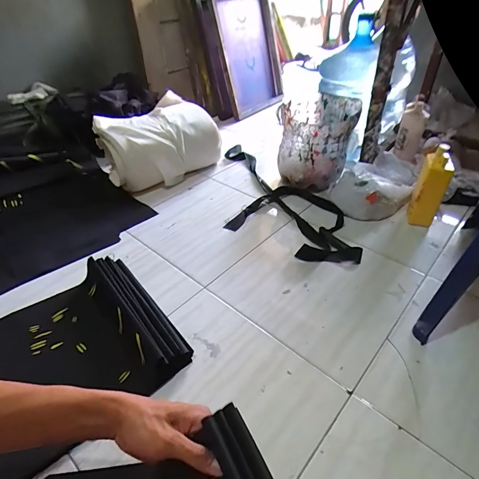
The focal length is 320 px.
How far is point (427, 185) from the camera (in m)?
0.853
